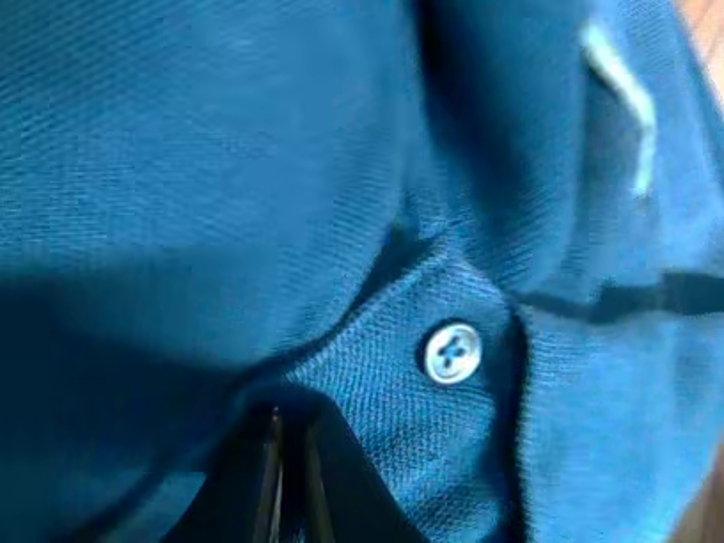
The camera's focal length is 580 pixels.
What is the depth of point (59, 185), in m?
0.07
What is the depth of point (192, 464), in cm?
9.1
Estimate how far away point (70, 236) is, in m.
0.08
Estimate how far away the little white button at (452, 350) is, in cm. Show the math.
True span ≈ 1.1 cm
Opposite edges: (452, 323), (452, 384)
Span in the image = 384 − 323 = 61 px
Depth = focal length × true span / span in the image = 580 × 1.1 / 61 = 10.5 cm
